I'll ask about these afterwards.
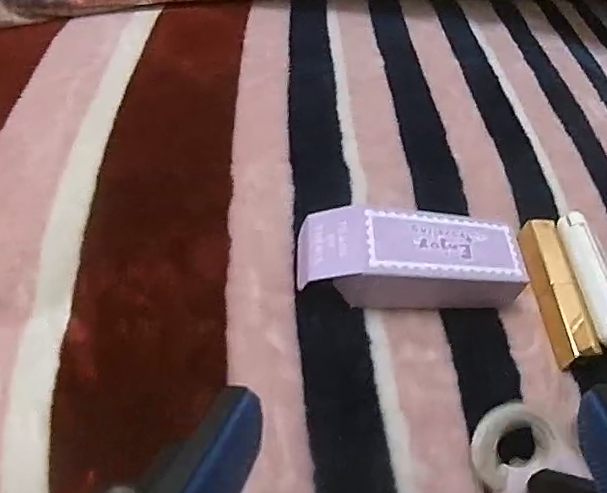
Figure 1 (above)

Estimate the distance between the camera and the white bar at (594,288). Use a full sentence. The camera is separated from the white bar at (594,288) by 23.2 cm.
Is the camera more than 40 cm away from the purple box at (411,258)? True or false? False.
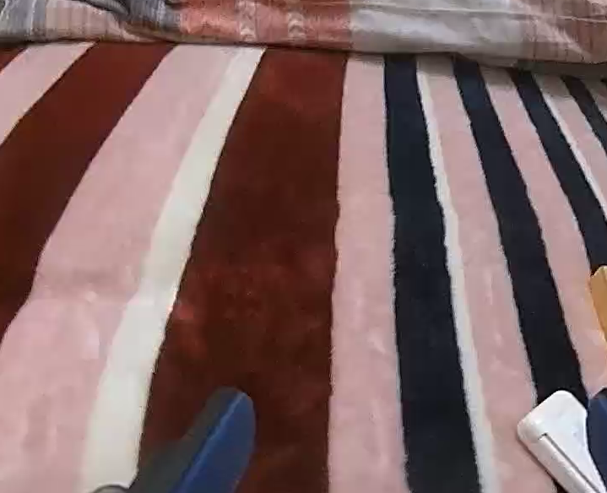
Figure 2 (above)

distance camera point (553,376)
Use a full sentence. The camera is separated from point (553,376) by 23.7 cm.
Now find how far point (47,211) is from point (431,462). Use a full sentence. The distance separating point (431,462) and point (47,211) is roughly 23.3 cm.
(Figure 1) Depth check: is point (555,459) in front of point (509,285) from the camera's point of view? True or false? True.
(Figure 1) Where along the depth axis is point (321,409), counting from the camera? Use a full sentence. The estimated depth of point (321,409) from the camera is 20.7 cm.
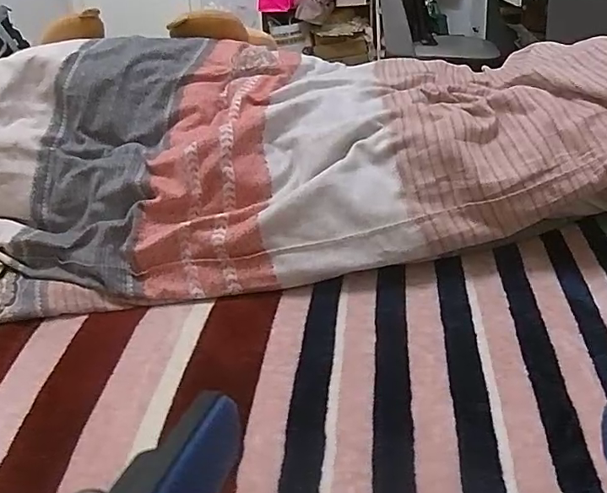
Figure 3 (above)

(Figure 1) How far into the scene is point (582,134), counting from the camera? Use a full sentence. Along the camera's viewing axis, point (582,134) is 35.5 cm out.
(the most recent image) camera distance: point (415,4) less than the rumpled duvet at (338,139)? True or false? False.
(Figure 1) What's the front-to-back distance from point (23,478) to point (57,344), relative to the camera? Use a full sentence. Along the optical axis, point (57,344) is offset behind point (23,478) by 3.8 cm.
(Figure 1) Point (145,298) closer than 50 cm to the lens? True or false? True.
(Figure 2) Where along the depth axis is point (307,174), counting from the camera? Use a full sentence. The depth of point (307,174) is 31.7 cm.
